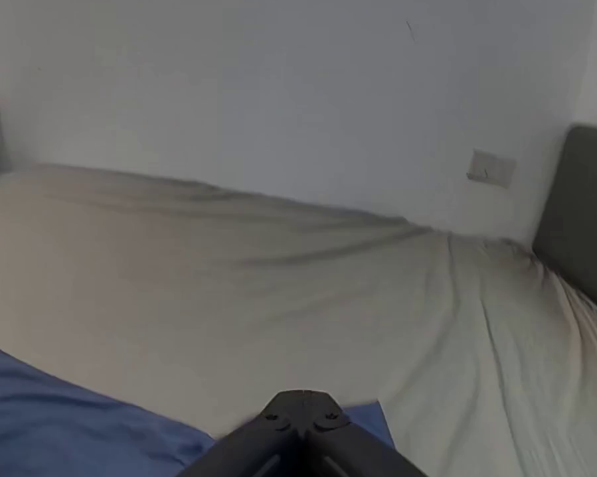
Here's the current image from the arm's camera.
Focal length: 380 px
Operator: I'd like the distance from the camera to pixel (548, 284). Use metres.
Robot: 0.964 m
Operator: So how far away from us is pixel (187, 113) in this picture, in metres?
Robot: 1.210 m
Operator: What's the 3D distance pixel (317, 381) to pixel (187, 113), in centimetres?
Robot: 102.1 cm
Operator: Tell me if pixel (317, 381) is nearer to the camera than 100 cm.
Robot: yes
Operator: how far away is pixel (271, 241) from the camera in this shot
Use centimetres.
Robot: 95.0 cm
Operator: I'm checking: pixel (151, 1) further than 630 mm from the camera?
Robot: yes
